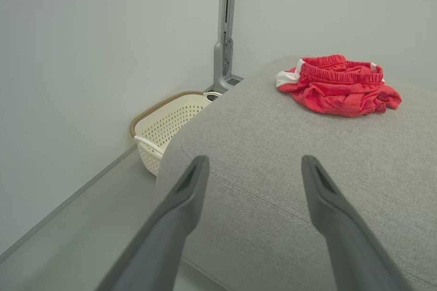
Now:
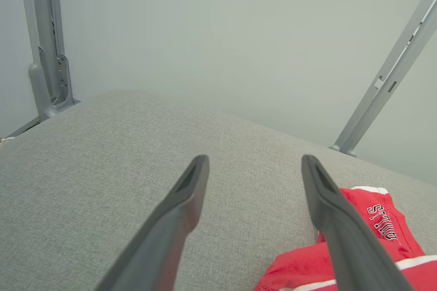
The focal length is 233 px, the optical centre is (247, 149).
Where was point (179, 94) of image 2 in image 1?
hidden
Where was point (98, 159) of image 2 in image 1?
hidden
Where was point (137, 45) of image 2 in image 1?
[290, 25]
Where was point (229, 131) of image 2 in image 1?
[392, 81]
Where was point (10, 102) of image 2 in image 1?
[203, 70]
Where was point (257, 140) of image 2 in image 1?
[418, 89]
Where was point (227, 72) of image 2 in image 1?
[369, 44]
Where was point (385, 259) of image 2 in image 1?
on the gripper
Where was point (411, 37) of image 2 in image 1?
out of view
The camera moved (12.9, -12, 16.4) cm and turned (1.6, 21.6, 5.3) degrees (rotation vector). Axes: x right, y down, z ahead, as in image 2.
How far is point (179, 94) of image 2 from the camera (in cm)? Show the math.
In image 1: hidden, so can't triangulate
Depth ≈ 79.3 cm
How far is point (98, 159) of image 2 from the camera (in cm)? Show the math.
In image 1: hidden, so can't triangulate
Depth ≈ 29.0 cm
